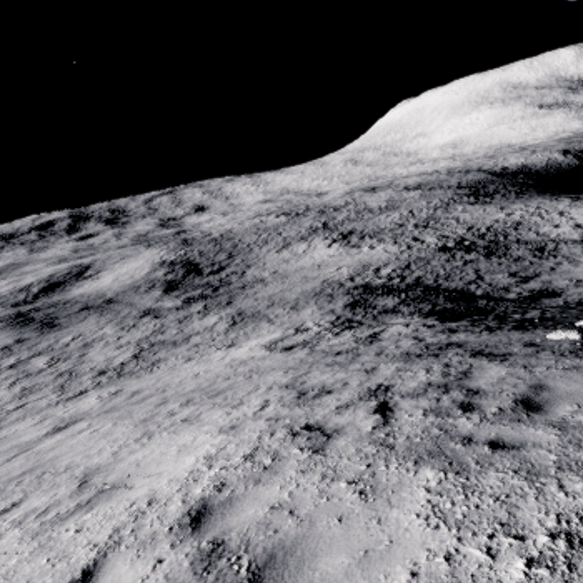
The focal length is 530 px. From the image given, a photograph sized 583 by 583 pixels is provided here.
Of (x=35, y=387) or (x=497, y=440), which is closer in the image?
(x=497, y=440)

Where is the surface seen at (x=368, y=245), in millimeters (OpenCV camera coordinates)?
(8068, -4849, 54363)

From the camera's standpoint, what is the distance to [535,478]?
452 centimetres

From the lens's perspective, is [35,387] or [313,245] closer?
[35,387]

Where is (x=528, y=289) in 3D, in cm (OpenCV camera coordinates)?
(1202, -18, 2653)

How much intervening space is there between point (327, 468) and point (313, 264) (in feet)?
149

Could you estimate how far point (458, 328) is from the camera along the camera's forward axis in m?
15.9

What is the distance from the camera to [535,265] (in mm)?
33741

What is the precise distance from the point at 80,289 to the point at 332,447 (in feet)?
211

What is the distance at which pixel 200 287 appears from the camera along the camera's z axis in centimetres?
5173

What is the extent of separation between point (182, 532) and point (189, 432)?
4133 mm

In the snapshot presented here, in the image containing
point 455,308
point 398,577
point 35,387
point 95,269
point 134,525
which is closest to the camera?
point 398,577

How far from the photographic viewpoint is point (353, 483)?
5.39m

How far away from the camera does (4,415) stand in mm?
21398

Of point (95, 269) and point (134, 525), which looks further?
point (95, 269)

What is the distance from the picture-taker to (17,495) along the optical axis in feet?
30.3

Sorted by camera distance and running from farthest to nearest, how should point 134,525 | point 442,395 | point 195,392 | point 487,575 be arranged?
point 195,392, point 442,395, point 134,525, point 487,575

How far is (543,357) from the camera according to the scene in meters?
8.66

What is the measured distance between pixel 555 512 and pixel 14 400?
973 inches

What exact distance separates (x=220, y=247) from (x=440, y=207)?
96.6 feet

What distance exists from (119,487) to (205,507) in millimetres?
2349

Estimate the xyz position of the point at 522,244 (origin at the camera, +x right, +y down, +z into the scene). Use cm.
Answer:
(1850, -386, 4162)

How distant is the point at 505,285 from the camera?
2893cm
